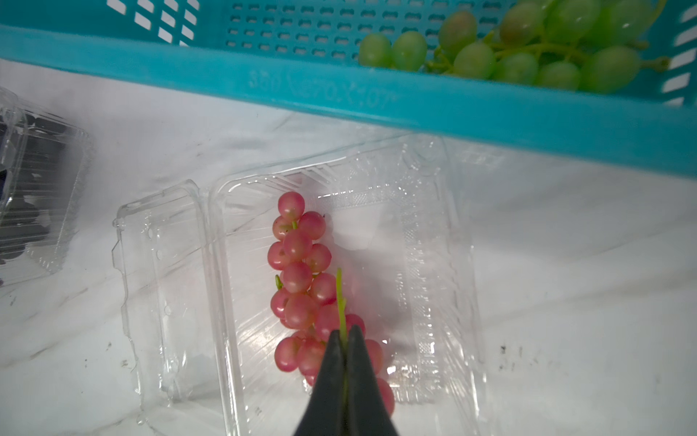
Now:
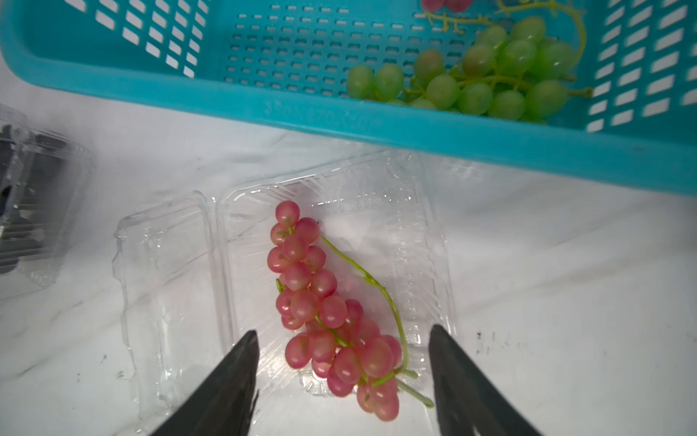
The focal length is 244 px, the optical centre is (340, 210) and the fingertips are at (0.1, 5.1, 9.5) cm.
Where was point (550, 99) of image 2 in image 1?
[617, 71]
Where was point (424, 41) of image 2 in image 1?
[452, 5]
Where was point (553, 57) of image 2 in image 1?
[621, 17]
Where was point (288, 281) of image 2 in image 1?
[286, 282]
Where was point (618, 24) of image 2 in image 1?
out of view
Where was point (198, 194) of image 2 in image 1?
[191, 183]
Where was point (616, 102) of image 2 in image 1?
out of view
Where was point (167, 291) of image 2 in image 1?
[167, 282]
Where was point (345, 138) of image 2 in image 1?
[353, 120]
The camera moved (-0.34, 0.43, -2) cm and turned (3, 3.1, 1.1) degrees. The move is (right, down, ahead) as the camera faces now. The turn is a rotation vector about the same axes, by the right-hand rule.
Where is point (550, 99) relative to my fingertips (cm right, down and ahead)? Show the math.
In image 1: (617, 71)
Lens distortion: small
With the camera's turn undone = (617, 71) rotated by (-3, -3.1, -1.1) degrees = (579, 90)
Disparity in x = 579 - 550 = 29 px
Pixels from centre = 579 - 340 = 239 px
Depth = (focal length × move right - pixels from centre × move ahead) / disparity = (244 × (-0.34) - 239 × (-2)) / 29 = (-82.96 - (-478)) / 29 = 395.04 / 29 = 13.6 cm
Right of the camera ≈ 11.8 cm
Down from the camera ≈ -5.7 cm
Offset = (right, down, depth) - fingertips = (11.8, -5.7, 13.6) - (0.1, 5.1, 9.5) = (11.7, -10.8, 4.1) cm
Is that point where the fingertips would close? no
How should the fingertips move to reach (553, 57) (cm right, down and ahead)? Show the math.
In image 1: (621, 17)
Lens distortion: small
With the camera's turn undone = (621, 17) rotated by (-3, -3.1, -1.1) degrees = (579, 42)
Disparity in x = 579 - 553 = 26 px
Pixels from centre = 579 - 340 = 239 px
Depth = (focal length × move right - pixels from centre × move ahead) / disparity = (244 × (-0.34) - 239 × (-2)) / 26 = (-82.96 - (-478)) / 26 = 395.04 / 26 = 15.2 cm
Right of the camera ≈ 13.3 cm
Down from the camera ≈ -8.8 cm
Offset = (right, down, depth) - fingertips = (13.3, -8.8, 15.2) - (0.1, 5.1, 9.5) = (13.2, -13.9, 5.7) cm
Is that point where the fingertips would close? no
